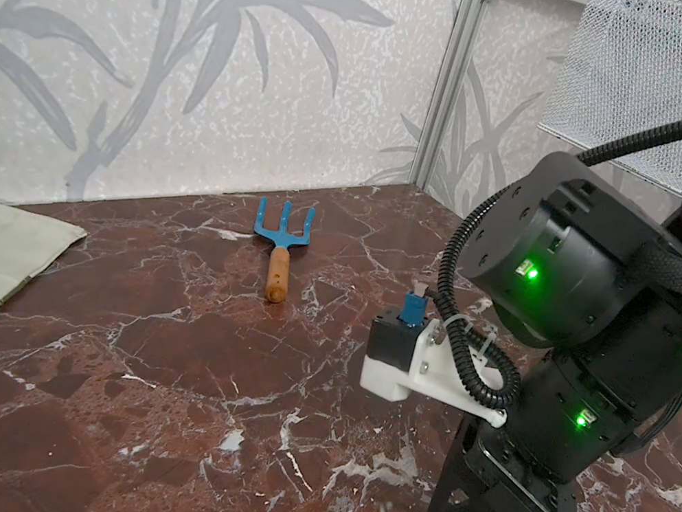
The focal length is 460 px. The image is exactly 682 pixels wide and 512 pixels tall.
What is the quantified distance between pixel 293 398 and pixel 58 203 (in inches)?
14.79

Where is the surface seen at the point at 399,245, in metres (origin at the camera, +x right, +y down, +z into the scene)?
(0.091, -0.013, 0.690)

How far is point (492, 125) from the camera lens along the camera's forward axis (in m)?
0.848

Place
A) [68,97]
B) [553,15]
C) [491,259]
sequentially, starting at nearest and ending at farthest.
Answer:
[491,259], [68,97], [553,15]

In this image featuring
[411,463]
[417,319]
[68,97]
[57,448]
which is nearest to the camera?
[417,319]

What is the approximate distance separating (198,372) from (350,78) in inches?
21.55

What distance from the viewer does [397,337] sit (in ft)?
0.888

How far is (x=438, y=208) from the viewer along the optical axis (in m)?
0.848

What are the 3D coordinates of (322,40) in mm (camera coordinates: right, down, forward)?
(-22, -298, 726)

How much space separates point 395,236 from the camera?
0.712 metres

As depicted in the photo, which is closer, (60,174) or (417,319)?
(417,319)

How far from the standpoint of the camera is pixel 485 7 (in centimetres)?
82.9

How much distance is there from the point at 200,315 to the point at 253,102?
35.6 cm

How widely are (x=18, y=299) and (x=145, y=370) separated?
0.132 meters

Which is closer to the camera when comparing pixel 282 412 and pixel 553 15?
pixel 282 412

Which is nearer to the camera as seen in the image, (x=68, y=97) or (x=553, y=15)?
(x=68, y=97)

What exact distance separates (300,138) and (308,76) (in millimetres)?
88

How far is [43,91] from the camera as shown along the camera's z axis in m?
0.558

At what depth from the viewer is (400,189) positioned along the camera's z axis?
0.878 meters

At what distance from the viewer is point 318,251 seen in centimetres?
61.7

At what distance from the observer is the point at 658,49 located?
591 mm

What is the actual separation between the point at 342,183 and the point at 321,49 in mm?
224

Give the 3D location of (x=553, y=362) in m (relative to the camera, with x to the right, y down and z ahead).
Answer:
(0.115, 0.054, 0.235)
